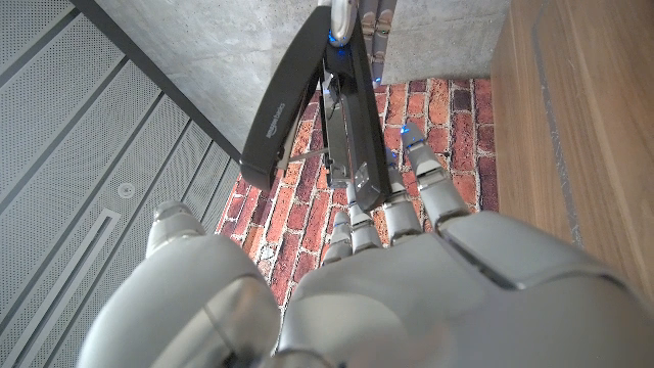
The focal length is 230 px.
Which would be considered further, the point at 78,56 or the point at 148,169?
the point at 148,169

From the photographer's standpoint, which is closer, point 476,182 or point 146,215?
point 476,182

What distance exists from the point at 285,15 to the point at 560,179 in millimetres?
876

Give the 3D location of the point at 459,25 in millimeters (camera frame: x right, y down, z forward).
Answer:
(424, -467, 702)

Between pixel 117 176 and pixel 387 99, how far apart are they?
1.28m

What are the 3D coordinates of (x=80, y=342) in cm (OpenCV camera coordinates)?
(-105.8, 61.5, 100.0)

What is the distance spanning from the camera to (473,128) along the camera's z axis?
0.70 metres

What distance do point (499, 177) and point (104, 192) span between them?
154.9 cm

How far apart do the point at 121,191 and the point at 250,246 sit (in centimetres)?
84.9

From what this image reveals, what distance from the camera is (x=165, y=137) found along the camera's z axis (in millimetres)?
1290

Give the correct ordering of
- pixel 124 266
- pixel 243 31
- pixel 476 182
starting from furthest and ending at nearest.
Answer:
pixel 124 266 → pixel 243 31 → pixel 476 182

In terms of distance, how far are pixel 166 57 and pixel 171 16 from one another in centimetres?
25.3

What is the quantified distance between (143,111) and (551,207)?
158.5cm

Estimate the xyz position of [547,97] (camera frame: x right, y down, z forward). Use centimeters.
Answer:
(40.0, -15.1, 40.5)

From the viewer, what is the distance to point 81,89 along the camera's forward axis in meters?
0.97

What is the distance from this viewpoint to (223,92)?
124.1 cm

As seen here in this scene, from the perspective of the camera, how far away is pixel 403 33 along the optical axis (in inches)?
29.98

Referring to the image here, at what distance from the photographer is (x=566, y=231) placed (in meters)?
0.32

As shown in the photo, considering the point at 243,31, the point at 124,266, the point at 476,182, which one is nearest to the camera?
the point at 476,182

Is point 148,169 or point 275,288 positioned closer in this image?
point 275,288

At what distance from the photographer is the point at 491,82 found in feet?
2.43

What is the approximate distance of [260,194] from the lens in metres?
0.84

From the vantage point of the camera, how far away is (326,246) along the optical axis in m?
0.68
